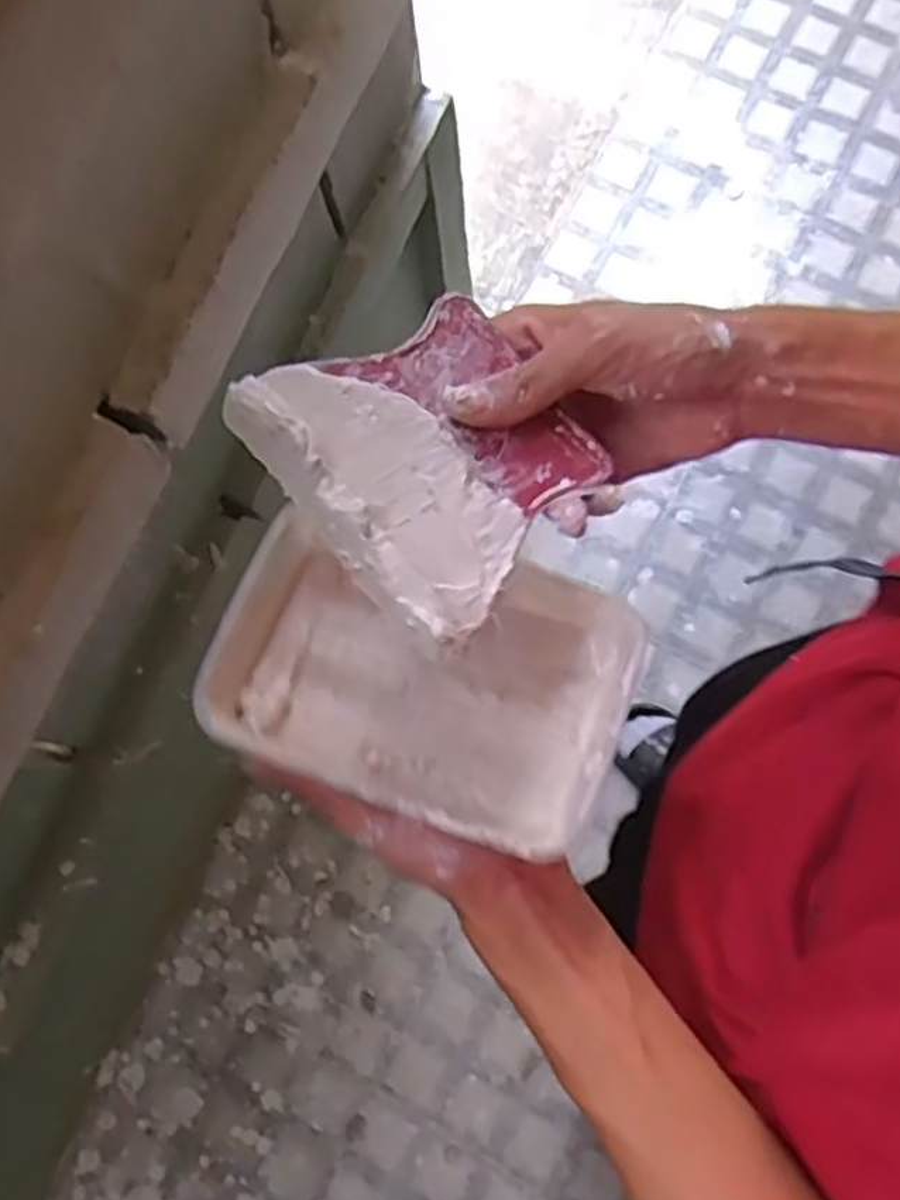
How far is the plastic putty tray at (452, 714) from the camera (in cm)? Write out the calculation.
Edge pixels: (229, 602), (613, 746)
Actual size ≈ 17.8 cm
Size in pixels = sqrt((613 - 229)^2 + (746 - 602)^2) = 410 px
Focal length ≈ 910 px
Depth = focal length * actual size / size in pixels = 910 * 17.8 / 410 = 39.5 cm
